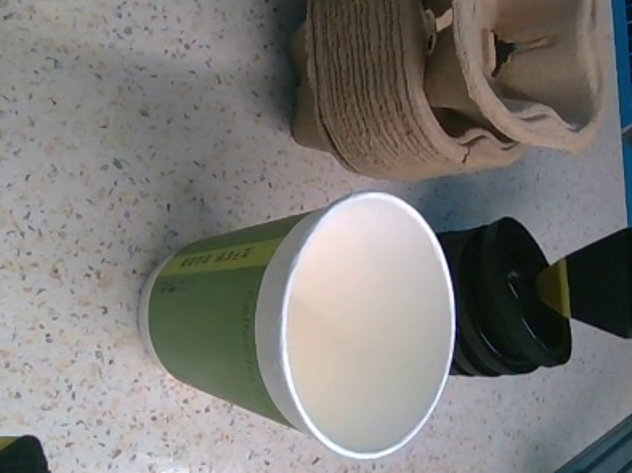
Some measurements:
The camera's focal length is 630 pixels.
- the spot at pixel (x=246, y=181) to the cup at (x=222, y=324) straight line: 11.7 centimeters.
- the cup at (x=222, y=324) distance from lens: 20.7 centimeters.
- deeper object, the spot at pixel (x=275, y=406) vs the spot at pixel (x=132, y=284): The spot at pixel (x=132, y=284).
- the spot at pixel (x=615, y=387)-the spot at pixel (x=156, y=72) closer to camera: The spot at pixel (x=156, y=72).
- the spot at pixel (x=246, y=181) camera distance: 31.0 centimeters.
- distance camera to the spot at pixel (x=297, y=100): 32.5 centimeters.
